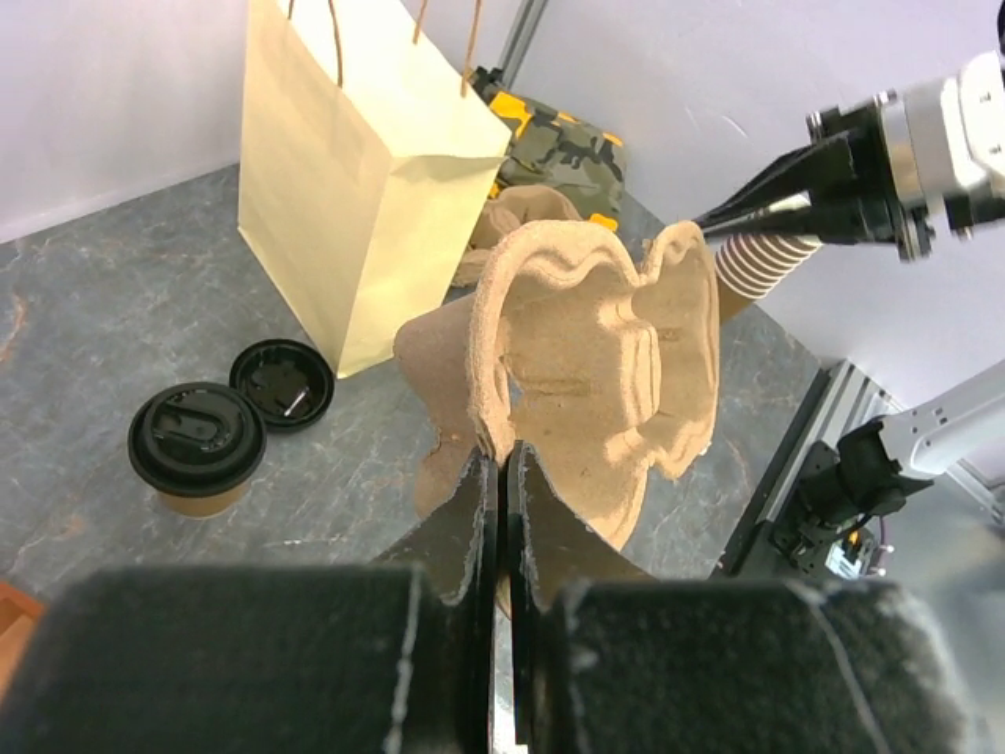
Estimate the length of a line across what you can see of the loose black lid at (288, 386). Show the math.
Physical size: about 9.0 cm
Opposite edges: (253, 344), (317, 420)
Size in pixels = sqrt((317 - 253)^2 + (420 - 344)^2) = 99 px
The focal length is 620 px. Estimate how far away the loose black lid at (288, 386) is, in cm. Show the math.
Distance = focal length * physical size / size in pixels = 620 * 9.0 / 99 = 56.4 cm
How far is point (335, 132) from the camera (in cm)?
44.2
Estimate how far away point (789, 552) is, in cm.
70.1
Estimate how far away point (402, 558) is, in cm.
8.0
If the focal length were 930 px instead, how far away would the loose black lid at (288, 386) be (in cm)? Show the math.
Distance = focal length * physical size / size in pixels = 930 * 9.0 / 99 = 84.5 cm
